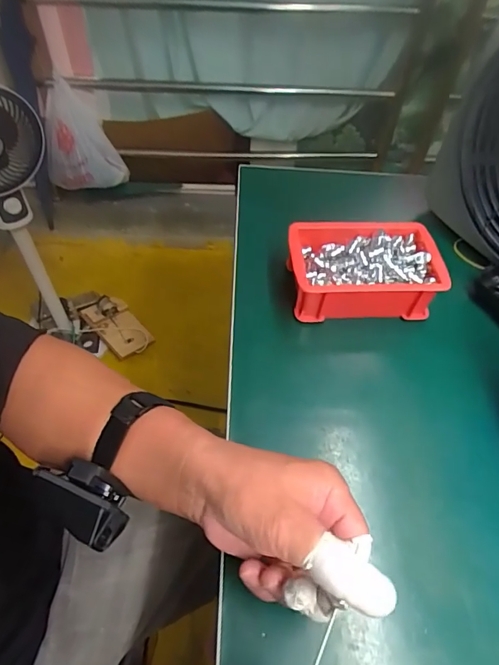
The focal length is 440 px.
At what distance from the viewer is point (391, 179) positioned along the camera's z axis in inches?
24.11

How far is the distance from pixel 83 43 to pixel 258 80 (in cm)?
56.2

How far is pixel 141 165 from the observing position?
1.591 metres

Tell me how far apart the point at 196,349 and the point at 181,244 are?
439mm

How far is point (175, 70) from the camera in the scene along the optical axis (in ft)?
4.464

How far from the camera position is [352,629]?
295 millimetres

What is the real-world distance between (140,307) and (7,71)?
83.0cm

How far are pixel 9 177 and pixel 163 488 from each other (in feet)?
3.186

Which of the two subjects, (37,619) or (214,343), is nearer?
(37,619)

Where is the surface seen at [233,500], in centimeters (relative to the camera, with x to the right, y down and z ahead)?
(-0.9, 9.9, 25.9)

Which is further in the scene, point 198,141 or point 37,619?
point 198,141

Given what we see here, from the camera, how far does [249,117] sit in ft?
4.722

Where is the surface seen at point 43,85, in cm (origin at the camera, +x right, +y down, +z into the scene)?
(-61.9, -74.1, 132.3)

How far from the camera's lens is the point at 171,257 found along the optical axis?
67.76 inches

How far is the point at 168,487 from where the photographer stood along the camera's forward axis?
291 mm

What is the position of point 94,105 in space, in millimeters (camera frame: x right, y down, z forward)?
(-506, -741, 1440)

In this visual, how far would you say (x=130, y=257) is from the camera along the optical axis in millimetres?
1749

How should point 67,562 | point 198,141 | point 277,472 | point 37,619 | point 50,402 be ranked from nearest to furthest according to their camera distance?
point 277,472 → point 50,402 → point 37,619 → point 67,562 → point 198,141

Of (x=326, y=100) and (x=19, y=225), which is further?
(x=326, y=100)

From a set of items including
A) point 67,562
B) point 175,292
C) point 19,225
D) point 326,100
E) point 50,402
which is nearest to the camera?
point 50,402

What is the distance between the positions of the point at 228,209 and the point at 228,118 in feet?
1.063

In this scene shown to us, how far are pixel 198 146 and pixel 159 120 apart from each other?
0.494 feet

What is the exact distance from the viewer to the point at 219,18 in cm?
122.5
